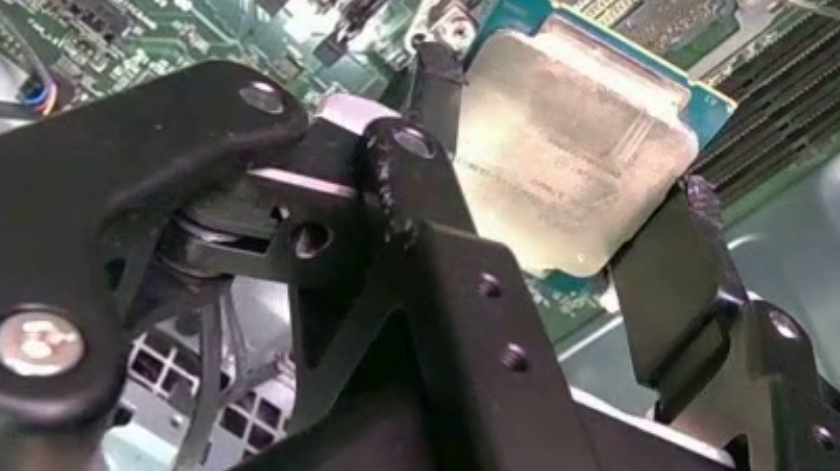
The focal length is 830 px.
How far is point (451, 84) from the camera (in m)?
0.13
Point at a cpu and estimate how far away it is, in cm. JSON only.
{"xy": [567, 155], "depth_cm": 14.4}
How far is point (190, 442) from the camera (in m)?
0.24
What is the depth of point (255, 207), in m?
0.10
